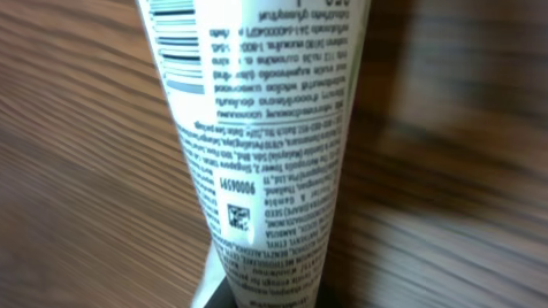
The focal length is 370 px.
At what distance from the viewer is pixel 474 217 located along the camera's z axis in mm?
98

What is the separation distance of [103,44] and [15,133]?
8.9 cm

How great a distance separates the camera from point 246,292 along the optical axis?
0.076 meters

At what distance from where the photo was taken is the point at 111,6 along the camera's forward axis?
133 millimetres

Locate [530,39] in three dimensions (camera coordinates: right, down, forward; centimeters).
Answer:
(5.6, -2.5, 8.1)

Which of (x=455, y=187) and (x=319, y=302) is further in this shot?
(x=455, y=187)

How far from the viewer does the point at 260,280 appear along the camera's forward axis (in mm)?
74

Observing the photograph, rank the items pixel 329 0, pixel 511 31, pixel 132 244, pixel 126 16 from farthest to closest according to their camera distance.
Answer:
pixel 132 244, pixel 126 16, pixel 511 31, pixel 329 0

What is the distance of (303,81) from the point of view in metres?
0.063

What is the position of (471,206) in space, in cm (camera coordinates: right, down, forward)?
(5.2, 1.4, 9.8)

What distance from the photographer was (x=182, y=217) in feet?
0.494

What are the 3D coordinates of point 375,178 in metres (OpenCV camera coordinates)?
(0.029, 0.007, 0.107)

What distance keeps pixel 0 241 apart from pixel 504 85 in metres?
0.284

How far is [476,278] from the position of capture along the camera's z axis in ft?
0.338

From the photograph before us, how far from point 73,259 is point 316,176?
184 millimetres

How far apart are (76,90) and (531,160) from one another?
0.162 meters

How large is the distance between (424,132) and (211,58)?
6.2 cm

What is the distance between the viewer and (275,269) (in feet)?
0.239

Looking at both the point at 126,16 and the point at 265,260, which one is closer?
the point at 265,260

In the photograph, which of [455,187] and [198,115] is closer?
[198,115]

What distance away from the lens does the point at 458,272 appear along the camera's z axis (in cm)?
10.5

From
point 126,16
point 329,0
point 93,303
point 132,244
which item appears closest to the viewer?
point 329,0

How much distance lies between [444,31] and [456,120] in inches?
0.86
